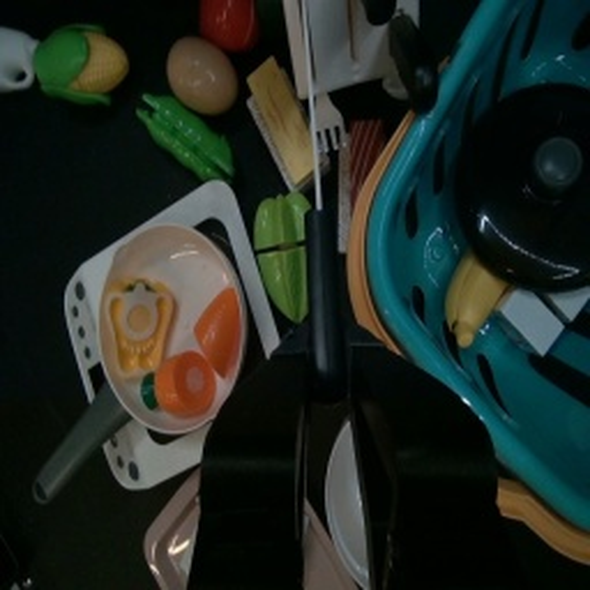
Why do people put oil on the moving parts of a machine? Oil reduces friction, so the parts move smoothly and wear out more slowly.
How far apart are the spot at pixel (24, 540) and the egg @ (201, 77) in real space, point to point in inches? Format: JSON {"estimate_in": 13.9}
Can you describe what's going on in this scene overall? Toy food and kitchen items are spread over a dark surface, including a corn cob, a pea pod and a pan holding some pieces of pretend food. A basket on the right holds a black lid and a toy banana. A dark gripper reaches in from the bottom of the view.
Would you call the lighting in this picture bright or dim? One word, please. Dim
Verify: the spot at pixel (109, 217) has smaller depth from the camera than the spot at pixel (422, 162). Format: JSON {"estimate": false}
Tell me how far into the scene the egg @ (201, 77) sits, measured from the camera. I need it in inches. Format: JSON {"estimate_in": 10.7}
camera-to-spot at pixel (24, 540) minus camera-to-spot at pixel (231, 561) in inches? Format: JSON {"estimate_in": 10.6}
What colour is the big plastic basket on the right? Teal blue
